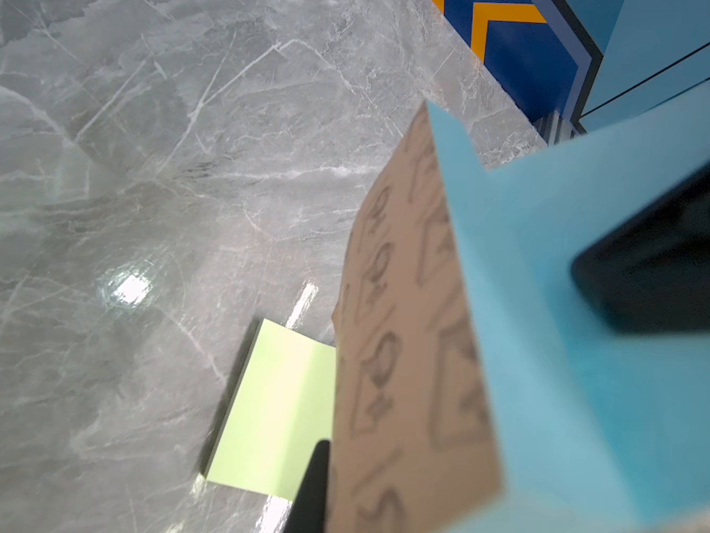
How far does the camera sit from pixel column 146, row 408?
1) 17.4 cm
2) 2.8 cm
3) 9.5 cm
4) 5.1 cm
1
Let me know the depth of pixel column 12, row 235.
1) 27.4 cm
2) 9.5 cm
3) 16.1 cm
3
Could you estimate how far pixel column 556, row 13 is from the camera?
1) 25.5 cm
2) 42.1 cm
2
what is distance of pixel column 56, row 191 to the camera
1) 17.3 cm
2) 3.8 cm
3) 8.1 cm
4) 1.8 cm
1
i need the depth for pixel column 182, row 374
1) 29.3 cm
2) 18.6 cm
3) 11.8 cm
2
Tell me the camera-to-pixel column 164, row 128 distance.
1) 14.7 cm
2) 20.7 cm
2
